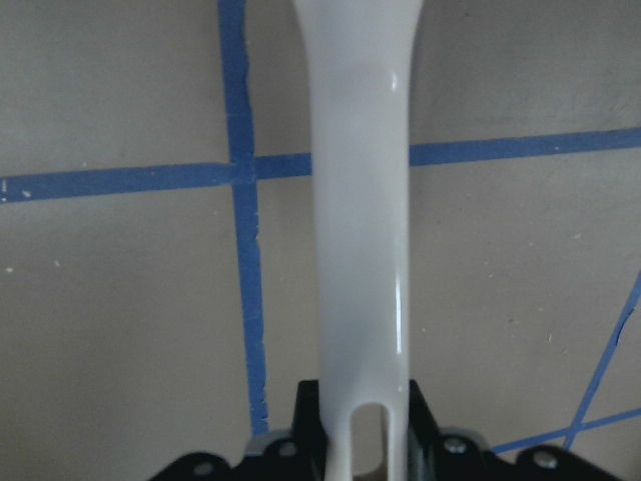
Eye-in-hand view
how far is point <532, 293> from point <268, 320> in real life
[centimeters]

roughly 15.4 centimeters

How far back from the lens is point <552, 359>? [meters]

roughly 0.307 meters

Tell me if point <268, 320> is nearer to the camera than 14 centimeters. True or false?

false

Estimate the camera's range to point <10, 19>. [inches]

roughly 5.5 inches

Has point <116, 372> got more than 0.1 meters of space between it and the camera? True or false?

true

